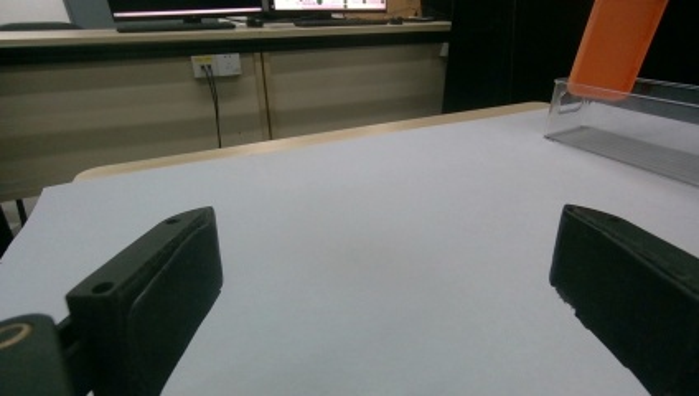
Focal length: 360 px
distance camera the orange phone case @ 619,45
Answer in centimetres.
approximately 41.1 centimetres

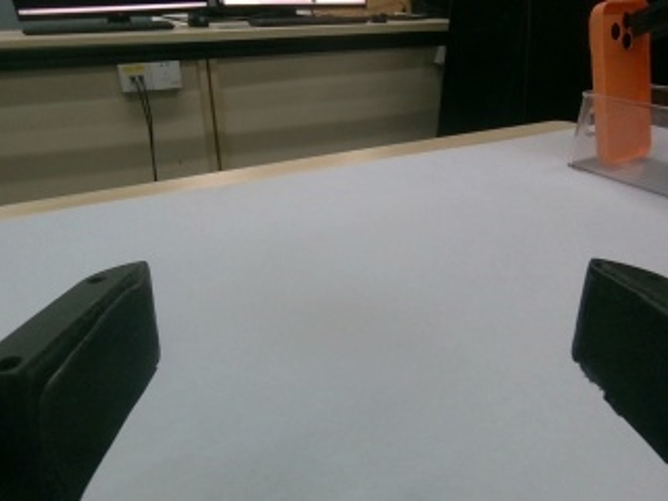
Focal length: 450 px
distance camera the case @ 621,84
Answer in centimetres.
approximately 45.0 centimetres

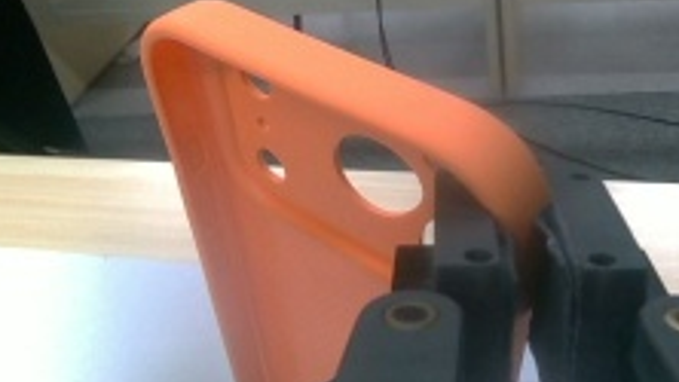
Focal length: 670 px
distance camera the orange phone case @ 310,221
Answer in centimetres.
approximately 14.9 centimetres

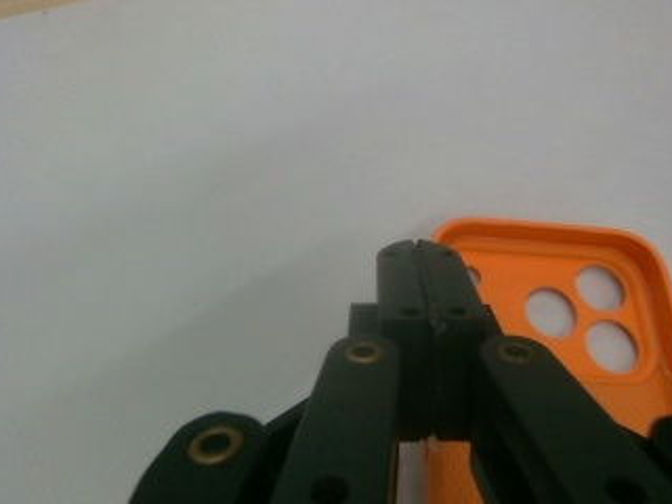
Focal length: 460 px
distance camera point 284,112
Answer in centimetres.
approximately 18.2 centimetres

